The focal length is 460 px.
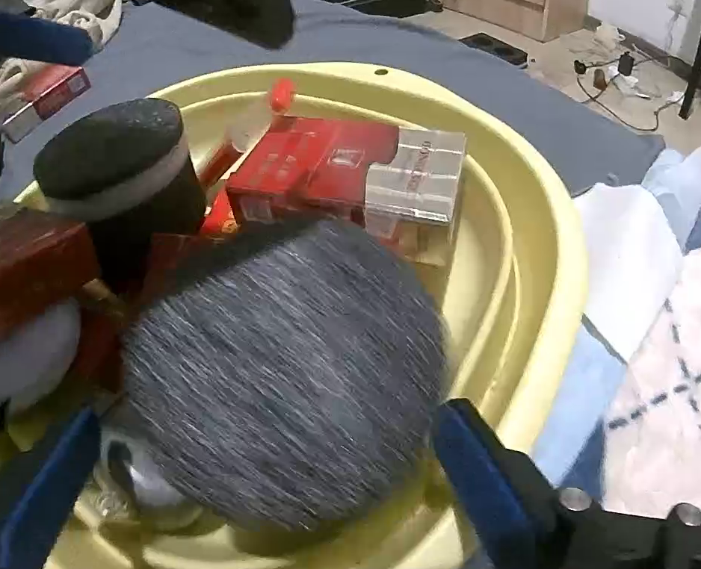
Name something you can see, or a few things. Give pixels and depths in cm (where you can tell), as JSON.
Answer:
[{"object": "basin", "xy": [544, 246], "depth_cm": 15.5}, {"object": "grey band", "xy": [128, 194]}, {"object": "clear-wrapped pack", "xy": [417, 190]}, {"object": "red packs", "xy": [305, 175], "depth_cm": 16.9}, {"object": "reddish-brown box", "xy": [13, 268]}]

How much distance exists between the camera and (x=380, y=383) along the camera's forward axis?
103 millimetres

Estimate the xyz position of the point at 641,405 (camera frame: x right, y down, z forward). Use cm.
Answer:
(11.7, 4.6, 15.1)

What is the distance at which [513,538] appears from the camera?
2.80 inches

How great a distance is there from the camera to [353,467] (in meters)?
0.096

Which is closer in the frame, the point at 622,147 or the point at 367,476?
the point at 367,476

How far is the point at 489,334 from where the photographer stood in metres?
0.145

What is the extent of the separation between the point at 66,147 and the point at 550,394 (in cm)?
19.9

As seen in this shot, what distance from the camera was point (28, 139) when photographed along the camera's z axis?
0.315 metres

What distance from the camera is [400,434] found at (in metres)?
0.102

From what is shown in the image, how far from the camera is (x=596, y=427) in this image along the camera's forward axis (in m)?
0.150

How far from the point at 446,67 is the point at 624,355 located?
237 millimetres

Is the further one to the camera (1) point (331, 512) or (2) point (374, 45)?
(2) point (374, 45)

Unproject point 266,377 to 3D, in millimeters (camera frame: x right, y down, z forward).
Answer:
(-18, 20, 98)

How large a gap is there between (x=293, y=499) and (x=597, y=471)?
116 mm

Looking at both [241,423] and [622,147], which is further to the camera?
[622,147]

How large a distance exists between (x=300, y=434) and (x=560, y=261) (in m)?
0.100

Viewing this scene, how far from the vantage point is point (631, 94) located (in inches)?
47.98
